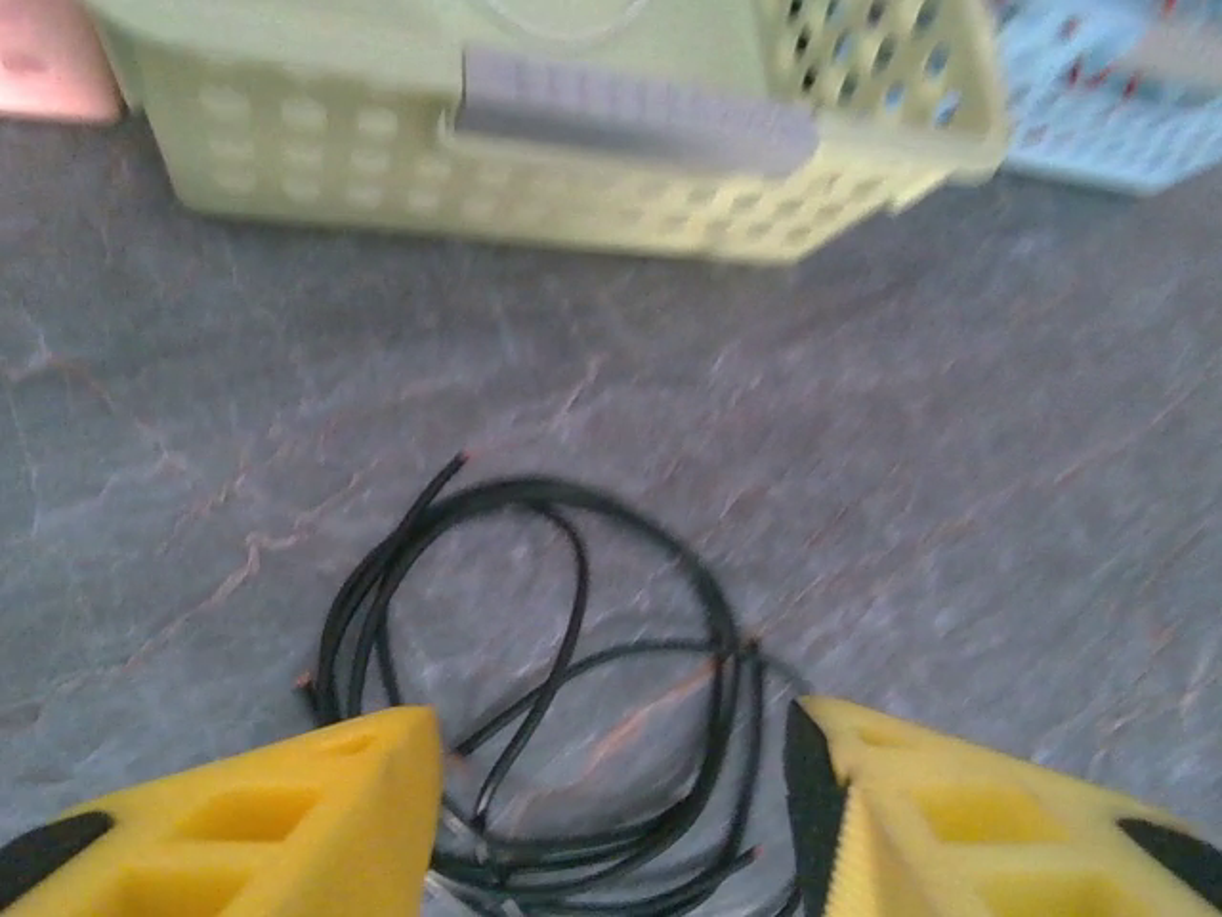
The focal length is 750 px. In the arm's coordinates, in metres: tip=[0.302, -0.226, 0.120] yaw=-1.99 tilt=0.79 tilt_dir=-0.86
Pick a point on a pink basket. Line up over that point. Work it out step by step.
Pink basket: pixel (58, 77)
Spot straight below the gripper: (448, 694)
Gap right in the image ≈ -0.099 m
Gap up in the image ≈ 0.141 m
Image right, in the arm's axes = (cos(yaw), sin(yaw)) = (cos(-1.99), sin(-1.99)) = (-0.407, -0.913)
Image up, in the arm's axes = (-sin(yaw), cos(yaw)) = (0.913, -0.407)
Move = gap right × image right + gap up × image up = -0.099 × (-0.407, -0.913) + 0.141 × (0.913, -0.407) = (0.169, 0.033) m
Target = tip + move = (0.302, -0.226) + (0.169, 0.033) = (0.471, -0.193) m
Distance to move = √(0.169² + 0.033²) = 0.172 m
Lined up to begin with (within 0.02 m)? 0.172 ≥ 0.02, so no
